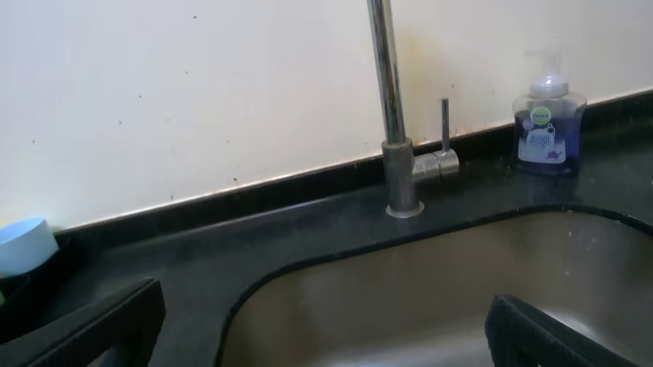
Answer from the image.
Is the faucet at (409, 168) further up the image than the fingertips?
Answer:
yes
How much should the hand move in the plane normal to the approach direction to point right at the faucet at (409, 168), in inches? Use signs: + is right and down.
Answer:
4, 3
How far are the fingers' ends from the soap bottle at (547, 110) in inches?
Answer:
16
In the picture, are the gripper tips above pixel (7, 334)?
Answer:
yes
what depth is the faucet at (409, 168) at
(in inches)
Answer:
15
